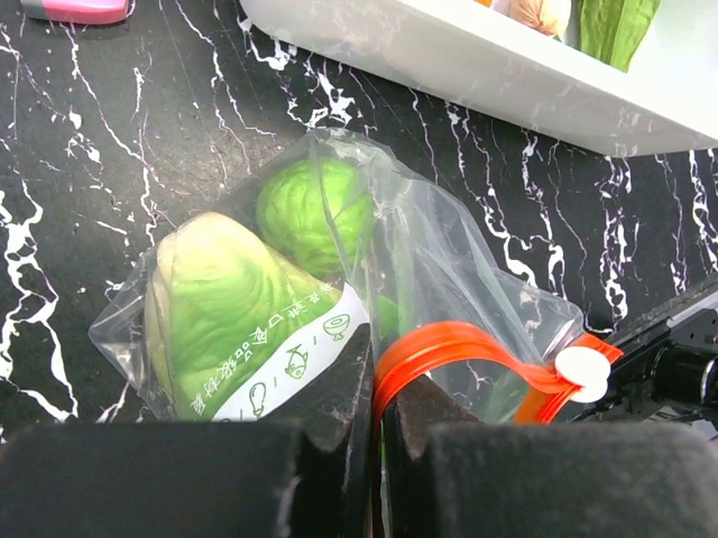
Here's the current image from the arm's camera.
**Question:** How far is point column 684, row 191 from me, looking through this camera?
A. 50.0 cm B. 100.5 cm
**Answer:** A

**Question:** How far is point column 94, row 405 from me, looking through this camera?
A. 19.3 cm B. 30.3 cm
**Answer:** B

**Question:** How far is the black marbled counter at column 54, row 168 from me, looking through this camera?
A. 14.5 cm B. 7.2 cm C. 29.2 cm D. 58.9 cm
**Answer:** C

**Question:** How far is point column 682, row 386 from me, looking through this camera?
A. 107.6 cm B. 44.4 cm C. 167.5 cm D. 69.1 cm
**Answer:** B

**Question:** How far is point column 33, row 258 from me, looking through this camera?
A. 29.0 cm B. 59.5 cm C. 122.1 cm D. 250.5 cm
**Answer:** A

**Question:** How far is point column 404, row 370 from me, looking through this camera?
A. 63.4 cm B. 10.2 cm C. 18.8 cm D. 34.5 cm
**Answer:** B

